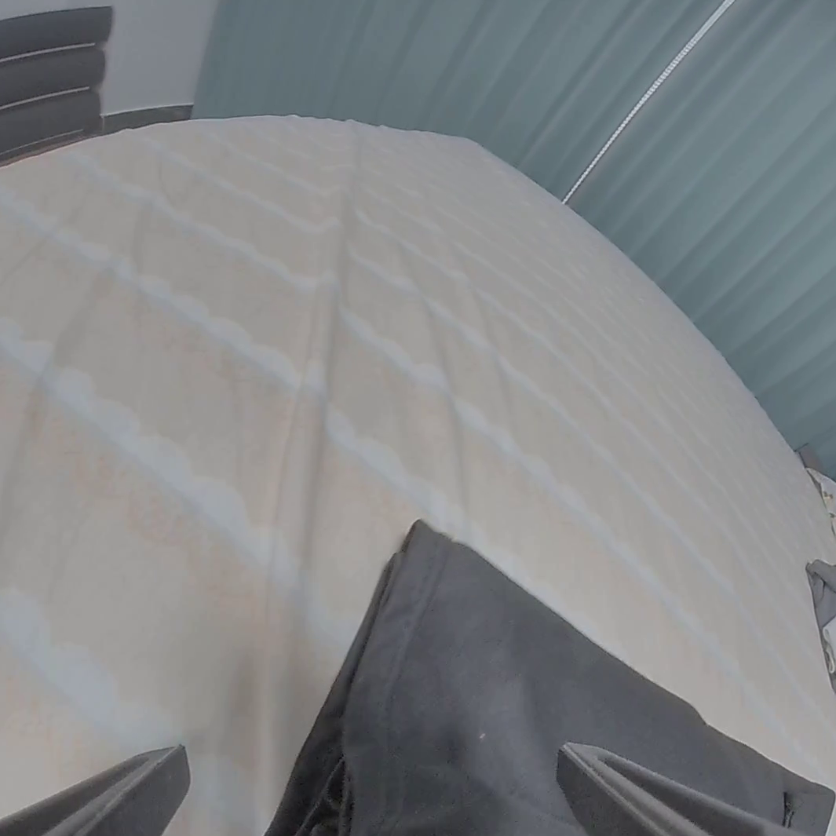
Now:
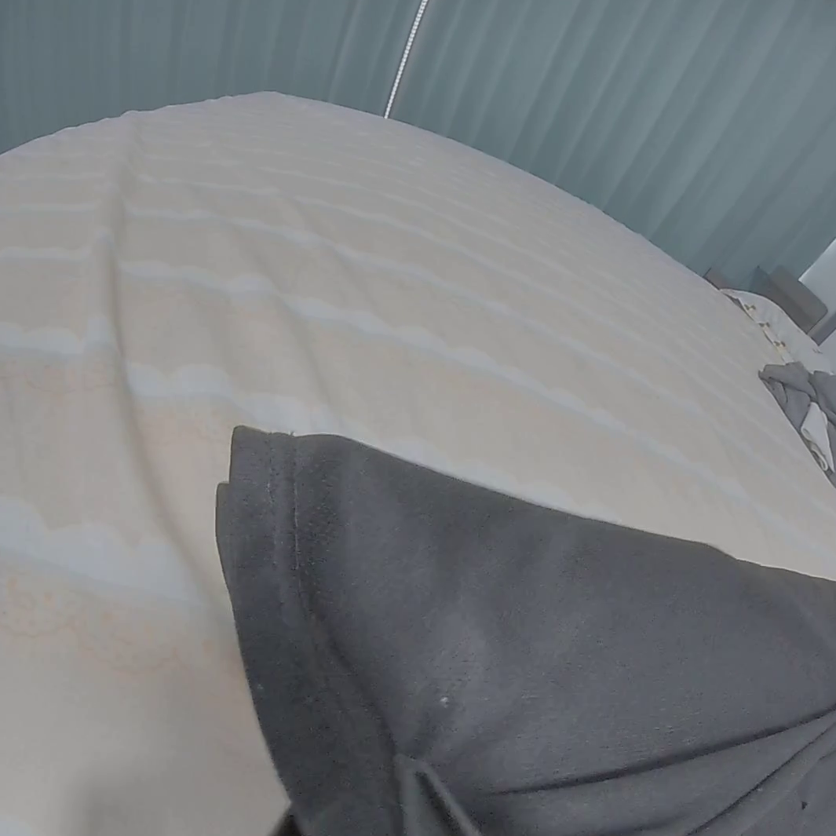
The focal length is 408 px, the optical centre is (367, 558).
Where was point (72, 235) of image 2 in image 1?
[299, 258]
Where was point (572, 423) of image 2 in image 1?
[623, 574]
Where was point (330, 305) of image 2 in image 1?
[484, 418]
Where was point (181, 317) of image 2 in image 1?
[378, 388]
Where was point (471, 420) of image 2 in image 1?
[553, 550]
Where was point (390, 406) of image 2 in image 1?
[503, 521]
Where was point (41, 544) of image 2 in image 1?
[253, 536]
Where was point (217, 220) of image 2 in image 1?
[415, 296]
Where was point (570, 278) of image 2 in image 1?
[671, 436]
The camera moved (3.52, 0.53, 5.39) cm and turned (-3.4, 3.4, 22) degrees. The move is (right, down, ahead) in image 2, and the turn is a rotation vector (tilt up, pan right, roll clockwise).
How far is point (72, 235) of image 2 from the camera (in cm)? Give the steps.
Same point in image 1: (299, 258)
Lens distortion: too large to triangulate
Depth by eye ≈ 15.8 cm
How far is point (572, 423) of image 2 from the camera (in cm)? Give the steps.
Same point in image 1: (623, 574)
Lens distortion: too large to triangulate
Depth by eye ≈ 18.5 cm
